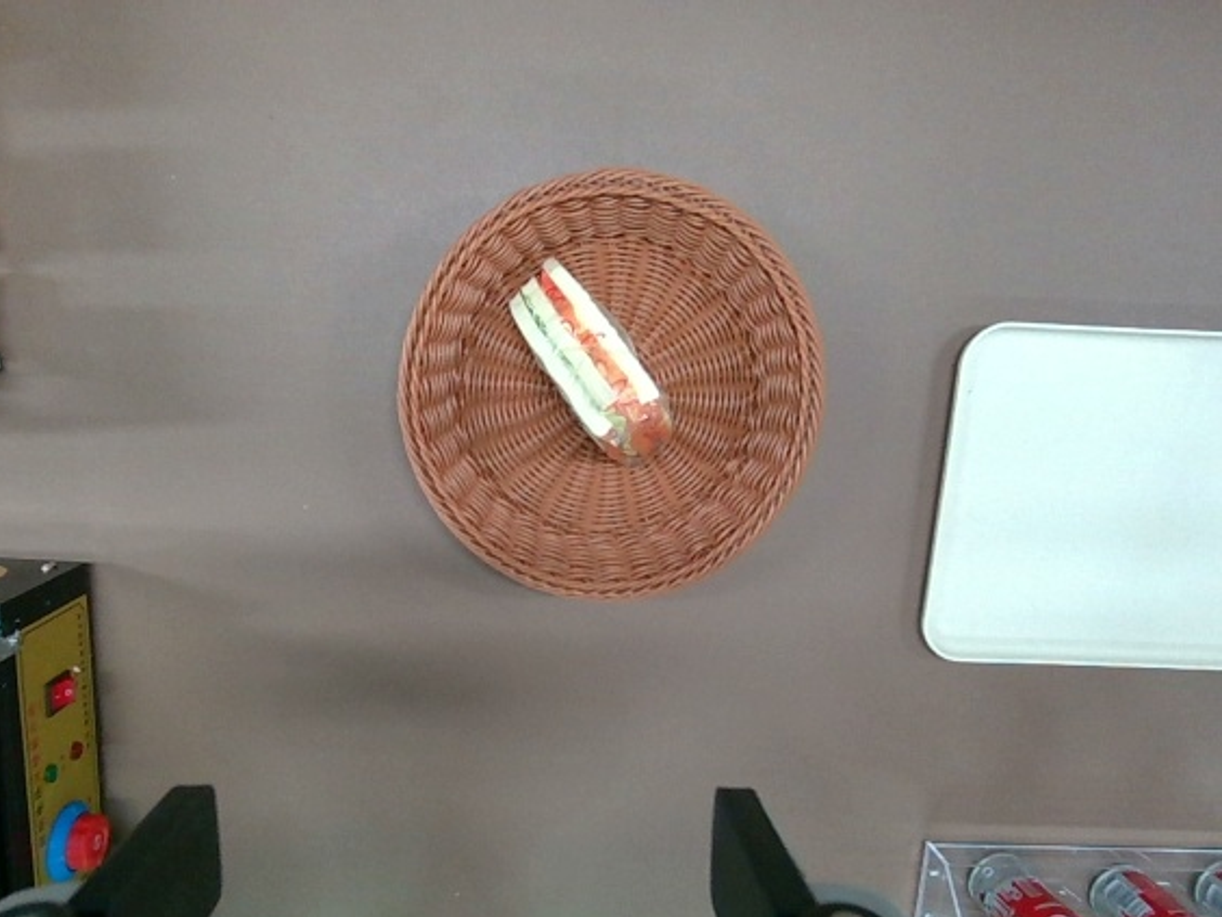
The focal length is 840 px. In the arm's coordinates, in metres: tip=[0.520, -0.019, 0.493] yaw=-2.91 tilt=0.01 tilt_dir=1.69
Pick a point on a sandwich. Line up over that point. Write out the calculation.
Sandwich: pixel (588, 358)
Going straight down, the gripper lands at: (515, 488)
Error right in the picture ≈ 0.049 m
Error up in the picture ≈ 0.093 m
Picture right, in the arm's axes = (cos(yaw), sin(yaw)) = (cos(-2.91), sin(-2.91)) = (-0.973, -0.230)
Picture up, in the arm's axes = (-sin(yaw), cos(yaw)) = (0.230, -0.973)
Move = error right × picture right + error up × picture up = 0.049 × (-0.973, -0.230) + 0.093 × (0.230, -0.973) = (-0.026, -0.102) m
Goal = tip + move = (0.520, -0.019) + (-0.026, -0.102) = (0.494, -0.121) m
Length of the move = √((-0.026)² + (-0.102)²) = 0.105 m
Lined up to begin with (within 0.02 m)? 0.105 ≥ 0.02, so no
